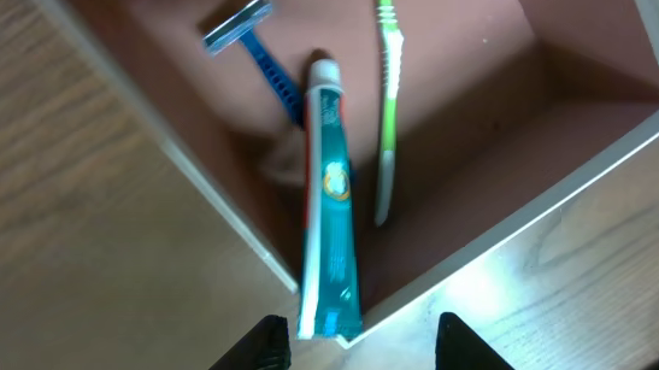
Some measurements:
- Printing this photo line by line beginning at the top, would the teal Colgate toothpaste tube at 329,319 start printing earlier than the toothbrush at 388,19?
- no
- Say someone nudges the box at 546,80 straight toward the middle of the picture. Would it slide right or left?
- left
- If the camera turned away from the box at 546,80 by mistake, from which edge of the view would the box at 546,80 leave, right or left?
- right
